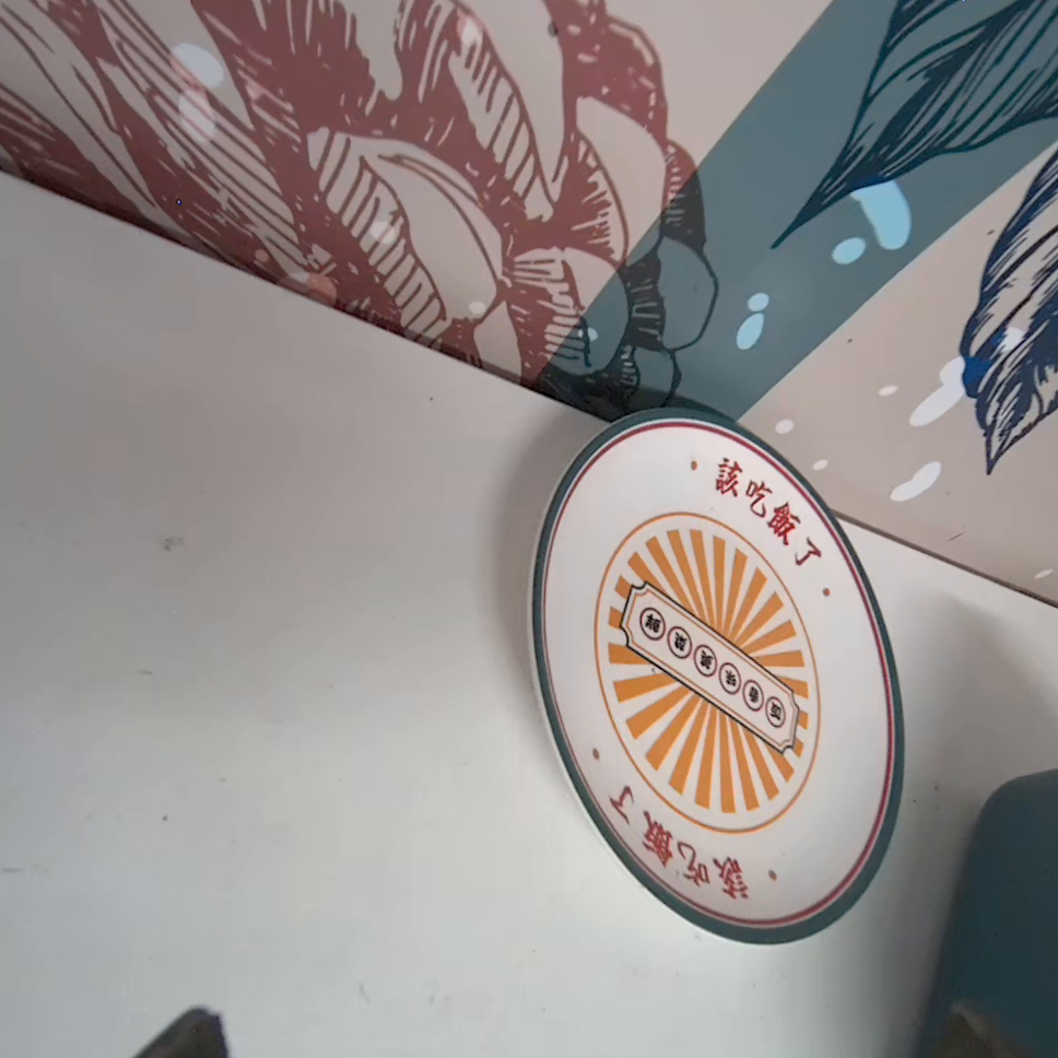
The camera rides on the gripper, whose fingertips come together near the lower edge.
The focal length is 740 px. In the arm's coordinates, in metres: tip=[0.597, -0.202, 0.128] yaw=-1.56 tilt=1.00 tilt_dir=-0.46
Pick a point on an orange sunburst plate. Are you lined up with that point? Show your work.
Orange sunburst plate: at (712, 676)
Spot straight below the gripper: (311, 1002)
Gap right in the picture ≈ 0.130 m
Gap up in the picture ≈ 0.096 m
Picture right, in the arm's axes = (cos(yaw), sin(yaw)) = (cos(-1.56), sin(-1.56)) = (0.011, -1.000)
Picture up, in the arm's axes = (-sin(yaw), cos(yaw)) = (1.000, 0.011)
Move = gap right × picture right + gap up × picture up = 0.130 × (0.011, -1.000) + 0.096 × (1.000, 0.011) = (0.097, -0.129) m
Goal = tip + move = (0.597, -0.202) + (0.097, -0.129) = (0.694, -0.331) m
Length of the move = √(0.097² + (-0.129)²) = 0.161 m
Lined up (within 0.02 m)? 0.161 ≥ 0.02, so no
